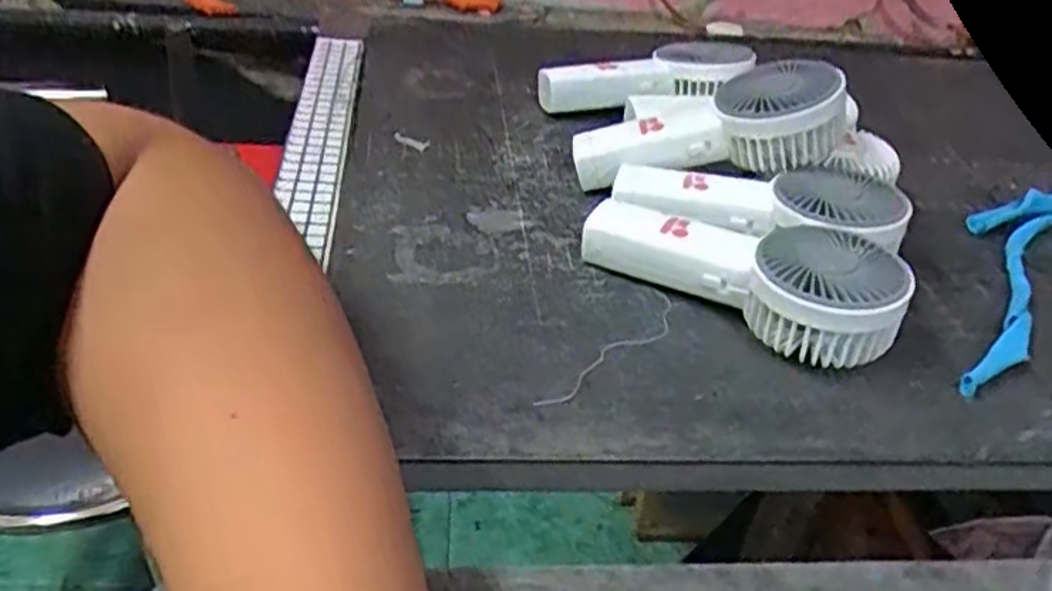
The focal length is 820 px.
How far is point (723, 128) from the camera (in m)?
0.401
